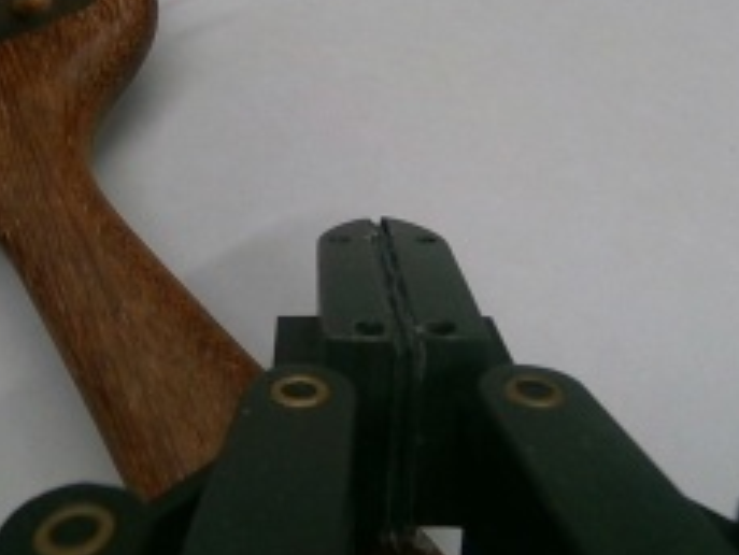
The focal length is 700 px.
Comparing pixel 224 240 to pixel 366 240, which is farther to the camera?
pixel 224 240

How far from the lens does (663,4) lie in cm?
17.7

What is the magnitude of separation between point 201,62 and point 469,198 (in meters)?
0.06

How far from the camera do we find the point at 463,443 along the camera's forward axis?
7.7 cm

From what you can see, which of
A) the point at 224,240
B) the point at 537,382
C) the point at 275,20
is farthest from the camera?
the point at 275,20

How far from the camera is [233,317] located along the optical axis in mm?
116

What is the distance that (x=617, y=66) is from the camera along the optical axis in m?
0.16

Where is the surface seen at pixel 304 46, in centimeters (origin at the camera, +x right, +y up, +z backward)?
(-1.4, 4.9, -14.7)

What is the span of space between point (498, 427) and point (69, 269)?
0.06m

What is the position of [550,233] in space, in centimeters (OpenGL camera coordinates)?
(3.4, 0.9, -13.7)

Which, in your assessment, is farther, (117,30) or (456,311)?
(117,30)

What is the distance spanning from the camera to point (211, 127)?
0.13 meters

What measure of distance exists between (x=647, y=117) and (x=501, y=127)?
35mm

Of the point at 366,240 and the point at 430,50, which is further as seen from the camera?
the point at 430,50

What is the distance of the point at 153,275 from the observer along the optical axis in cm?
8.8

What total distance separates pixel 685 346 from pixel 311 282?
6.8cm

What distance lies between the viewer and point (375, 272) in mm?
89

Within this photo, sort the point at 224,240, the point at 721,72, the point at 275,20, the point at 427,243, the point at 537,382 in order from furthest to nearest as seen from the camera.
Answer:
the point at 721,72
the point at 275,20
the point at 224,240
the point at 427,243
the point at 537,382

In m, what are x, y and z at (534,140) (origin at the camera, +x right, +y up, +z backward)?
(0.034, 0.029, -0.147)

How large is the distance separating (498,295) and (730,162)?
6.7 centimetres

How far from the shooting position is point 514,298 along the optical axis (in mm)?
129

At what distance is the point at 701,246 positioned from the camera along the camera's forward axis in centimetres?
14.3
